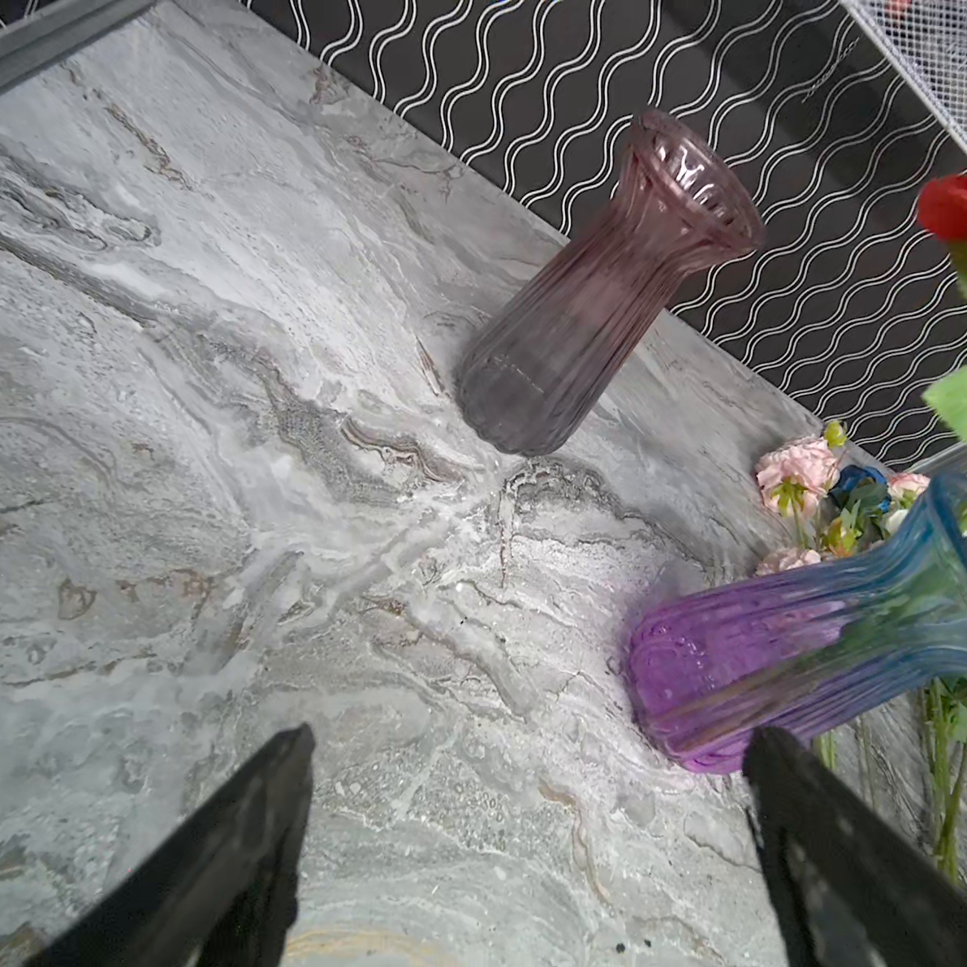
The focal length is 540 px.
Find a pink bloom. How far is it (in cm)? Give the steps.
Position in the image: (804, 464)
Edge pixels: (761, 491), (838, 465)
Apparent size = √((838 − 761)² + (491 − 465)²) = 81 px
Physical size ≈ 9.7 cm
Distance = focal length × physical size ÷ apparent size = 540 × 9.7 ÷ 81 = 64.7 cm
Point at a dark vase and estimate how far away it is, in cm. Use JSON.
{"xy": [679, 218], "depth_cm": 27.2}
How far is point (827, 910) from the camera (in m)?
0.08
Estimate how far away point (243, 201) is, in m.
0.40
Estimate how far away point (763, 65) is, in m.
0.56
